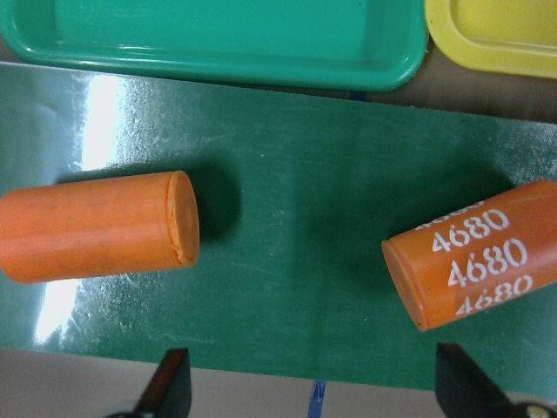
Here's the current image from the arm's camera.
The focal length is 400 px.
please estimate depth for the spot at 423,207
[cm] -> 20.5
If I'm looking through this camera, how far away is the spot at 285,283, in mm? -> 211
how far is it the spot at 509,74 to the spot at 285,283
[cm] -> 20.0
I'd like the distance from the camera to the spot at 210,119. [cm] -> 19.8
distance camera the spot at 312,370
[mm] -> 218
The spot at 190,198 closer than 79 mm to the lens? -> no
